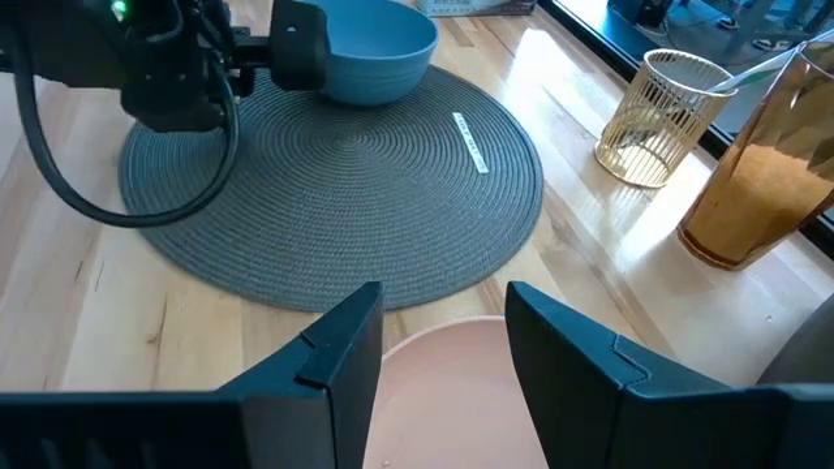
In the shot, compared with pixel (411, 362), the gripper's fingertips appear higher.
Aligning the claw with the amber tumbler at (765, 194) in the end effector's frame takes 23.5 cm to the right and 2.2 cm down.
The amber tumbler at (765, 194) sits 30.3 cm from the gripper's fingertips.
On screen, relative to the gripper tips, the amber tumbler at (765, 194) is higher.
